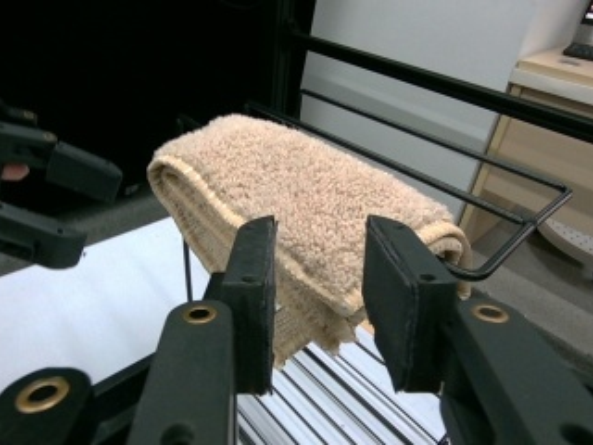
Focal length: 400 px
the surface at [569, 214] → the surface at [293, 45] length (metres): 1.02
the surface at [0, 145] to the surface at [214, 334] straight line (metres): 0.22
depth of the surface at [60, 410] (metres): 0.05
point-to-point distance the surface at [406, 121]–the surface at [438, 195] (metres): 0.29
closer one (the surface at [0, 145], the surface at [406, 121]): surface at [0, 145]
distance camera to the surface at [438, 195] (metres): 1.49
more remote of the surface at [569, 214] and the surface at [214, 334]: surface at [569, 214]
the surface at [293, 45] depth (metres): 1.37
